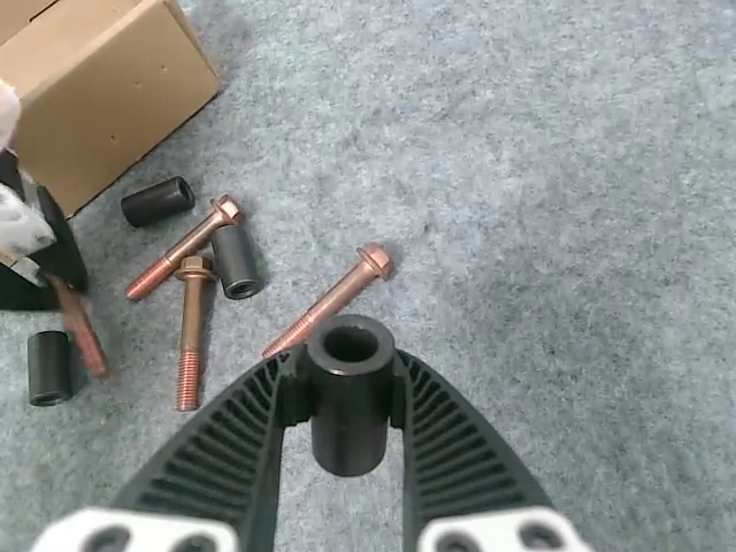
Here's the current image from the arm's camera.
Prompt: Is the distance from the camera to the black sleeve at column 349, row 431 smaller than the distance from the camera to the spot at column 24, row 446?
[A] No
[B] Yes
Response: [B] Yes

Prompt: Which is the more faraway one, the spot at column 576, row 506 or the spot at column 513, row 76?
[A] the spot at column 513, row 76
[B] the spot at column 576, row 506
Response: [A] the spot at column 513, row 76

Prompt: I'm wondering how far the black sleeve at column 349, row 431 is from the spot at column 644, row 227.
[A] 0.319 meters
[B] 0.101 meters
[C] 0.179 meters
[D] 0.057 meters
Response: [C] 0.179 meters

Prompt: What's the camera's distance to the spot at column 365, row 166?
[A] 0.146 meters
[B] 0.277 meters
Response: [B] 0.277 meters

